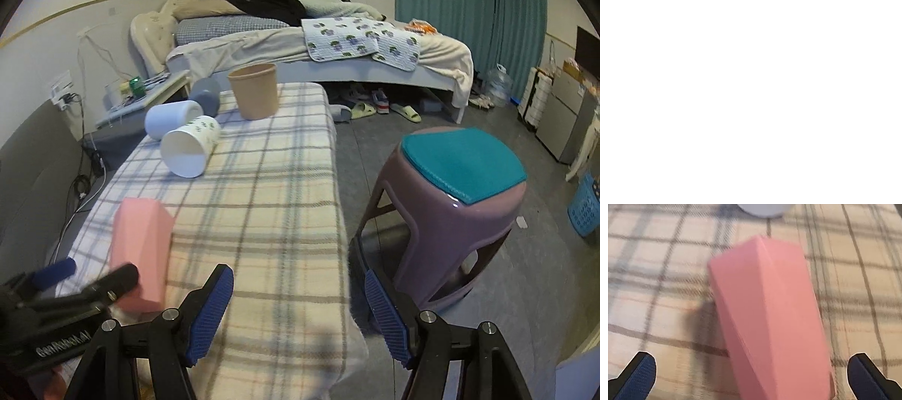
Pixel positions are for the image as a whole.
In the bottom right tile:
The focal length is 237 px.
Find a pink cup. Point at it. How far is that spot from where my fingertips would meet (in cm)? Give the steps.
Where the fingertips would meet: pixel (751, 349), depth ≈ 13.1 cm
Pink cup: pixel (771, 328), depth ≈ 11.8 cm
Forward = object depth - fingertip depth = 11.8 - 13.1 = -1.3 cm
Right of the fingertips ≈ 1.0 cm
Down from the fingertips ≈ -1.5 cm
Total distance = sqrt(forward^2 + right^2 + down^2) = sqrt((-1.3)^2 + 1.0^2 + (-1.5)^2) = 2.2 cm
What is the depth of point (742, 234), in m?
0.23
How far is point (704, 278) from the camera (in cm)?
19.9
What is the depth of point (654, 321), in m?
0.17
